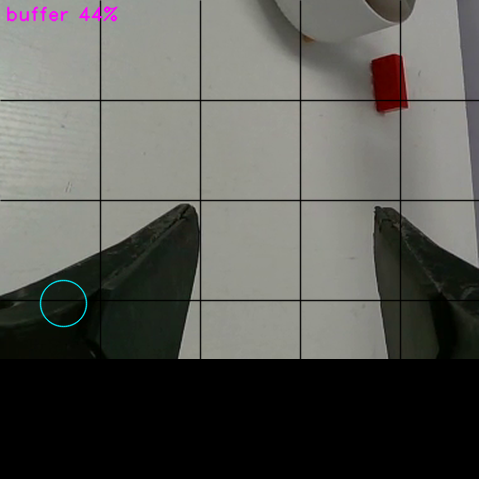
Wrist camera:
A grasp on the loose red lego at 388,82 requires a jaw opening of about 3.8 centimetres.
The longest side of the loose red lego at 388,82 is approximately 6.4 centimetres.
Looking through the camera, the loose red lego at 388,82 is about 57.9 centimetres away.
